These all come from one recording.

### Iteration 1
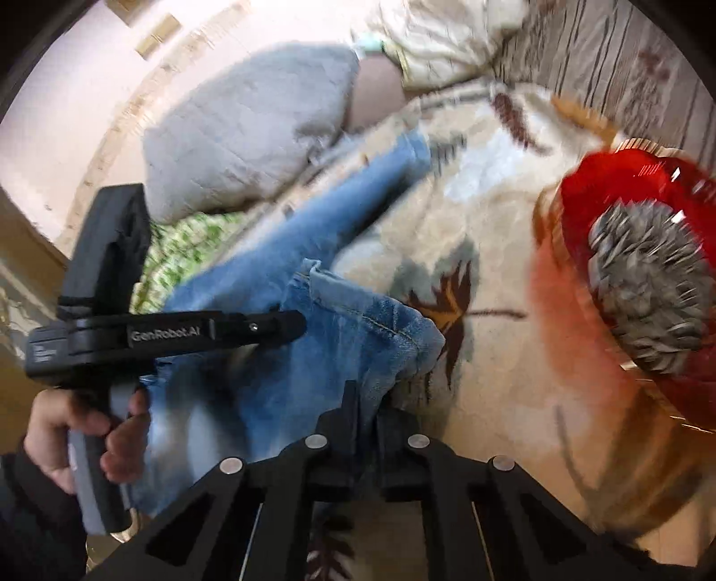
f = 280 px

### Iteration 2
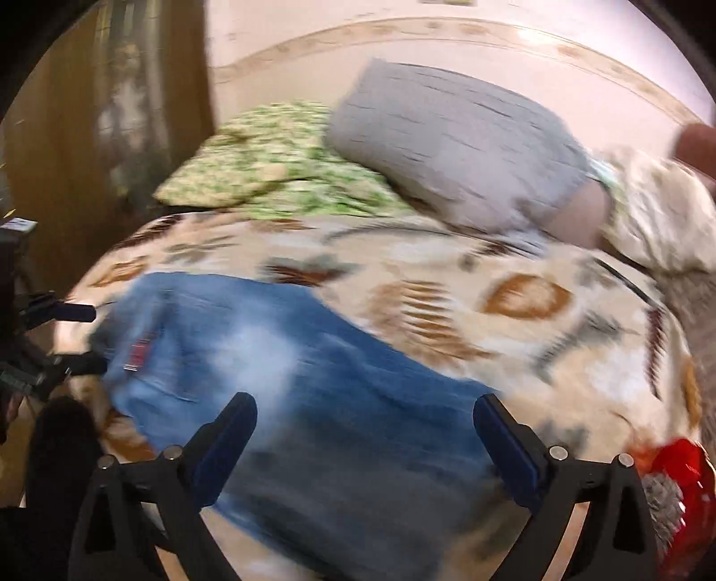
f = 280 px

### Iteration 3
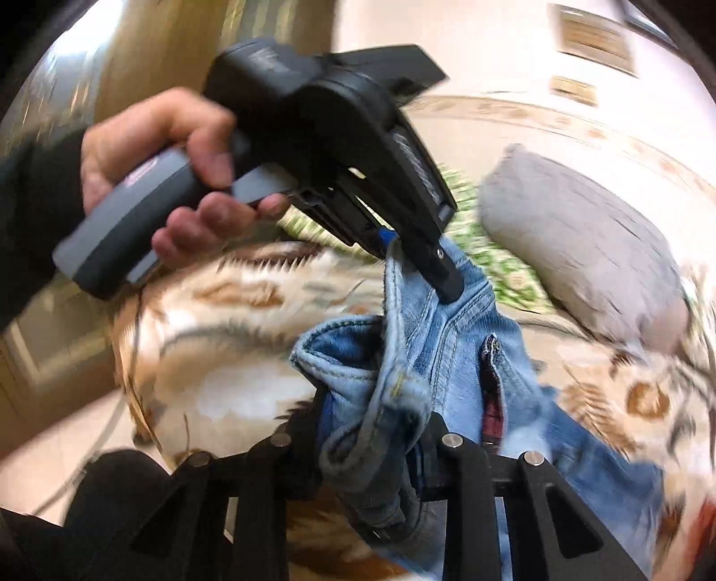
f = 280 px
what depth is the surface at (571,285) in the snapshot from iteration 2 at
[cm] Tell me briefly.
Around 34.4 centimeters.

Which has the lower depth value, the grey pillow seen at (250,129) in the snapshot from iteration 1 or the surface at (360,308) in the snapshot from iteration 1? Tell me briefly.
The nearer one is the surface at (360,308) in the snapshot from iteration 1.

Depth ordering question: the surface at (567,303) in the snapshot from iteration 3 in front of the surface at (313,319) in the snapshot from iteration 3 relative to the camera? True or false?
False.

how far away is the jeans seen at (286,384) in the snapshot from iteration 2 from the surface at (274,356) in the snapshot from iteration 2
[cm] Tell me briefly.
Close to 2.9 centimeters.

